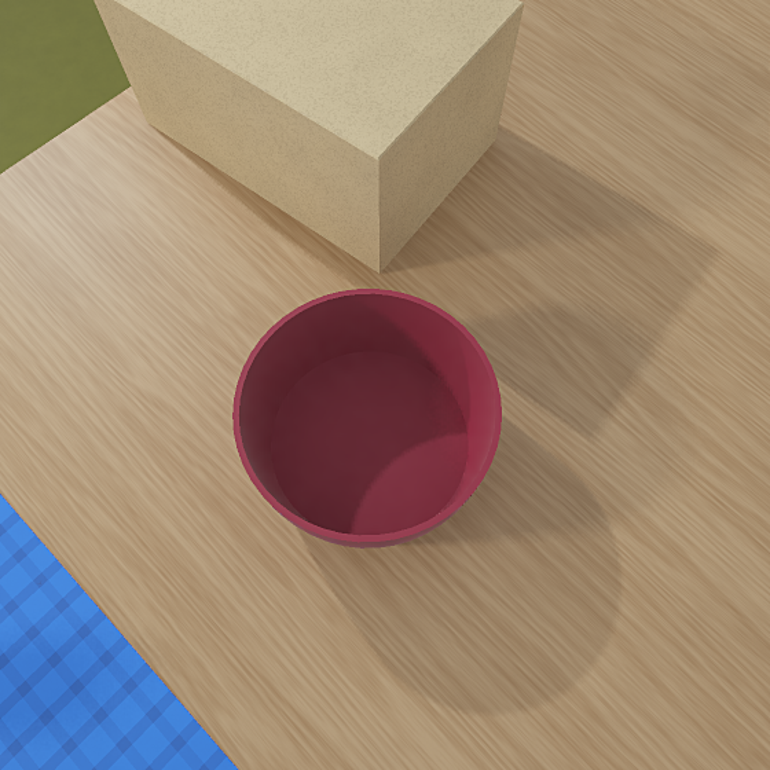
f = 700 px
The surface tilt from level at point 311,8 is 0°.
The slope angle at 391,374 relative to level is 0°.
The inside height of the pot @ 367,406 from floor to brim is 1.9 in.
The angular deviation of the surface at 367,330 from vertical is 9°.
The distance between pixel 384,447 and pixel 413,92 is 6.4 in.
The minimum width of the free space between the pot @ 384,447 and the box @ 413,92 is 1.5 in.
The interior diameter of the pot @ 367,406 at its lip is 4.3 in.
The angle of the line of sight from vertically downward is 22°.
